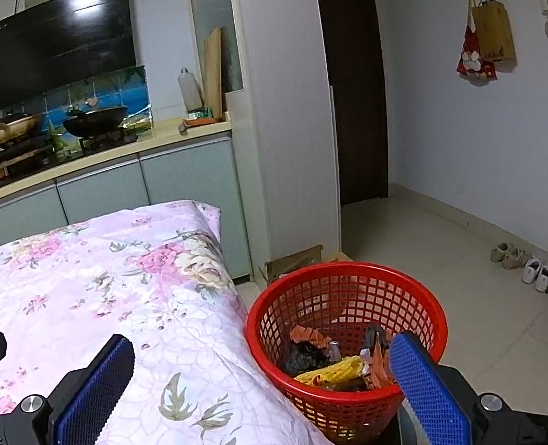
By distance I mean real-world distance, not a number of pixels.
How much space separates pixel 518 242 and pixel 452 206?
0.564m

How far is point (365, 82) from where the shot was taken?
2.106m

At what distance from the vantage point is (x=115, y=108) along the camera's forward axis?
4.034ft

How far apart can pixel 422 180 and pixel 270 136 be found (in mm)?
1557

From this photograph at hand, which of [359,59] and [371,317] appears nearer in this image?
[371,317]

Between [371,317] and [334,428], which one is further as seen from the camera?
[371,317]

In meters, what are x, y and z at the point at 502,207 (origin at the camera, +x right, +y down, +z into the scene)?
(1.377, -0.122, 1.575)

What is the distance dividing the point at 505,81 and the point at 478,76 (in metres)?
0.165

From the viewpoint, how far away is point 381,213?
2.168m

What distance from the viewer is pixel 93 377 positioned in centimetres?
7.3

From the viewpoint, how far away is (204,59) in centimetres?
136.0

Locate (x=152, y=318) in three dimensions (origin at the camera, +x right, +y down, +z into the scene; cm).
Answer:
(-12.4, 9.7, 30.2)

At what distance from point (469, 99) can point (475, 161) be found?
383mm

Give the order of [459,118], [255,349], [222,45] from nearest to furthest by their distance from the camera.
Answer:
1. [255,349]
2. [222,45]
3. [459,118]

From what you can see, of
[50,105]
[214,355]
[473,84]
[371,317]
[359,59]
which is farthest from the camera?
[359,59]

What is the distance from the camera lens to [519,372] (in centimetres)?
79.8

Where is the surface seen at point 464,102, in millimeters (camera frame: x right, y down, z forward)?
(1167, -761, 1613)

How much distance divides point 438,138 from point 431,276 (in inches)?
40.28

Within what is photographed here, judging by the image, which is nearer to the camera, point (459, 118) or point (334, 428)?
point (334, 428)

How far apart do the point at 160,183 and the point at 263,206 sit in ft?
1.434

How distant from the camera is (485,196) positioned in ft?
5.490

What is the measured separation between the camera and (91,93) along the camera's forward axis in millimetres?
1432

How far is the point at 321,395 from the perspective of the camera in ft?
0.733
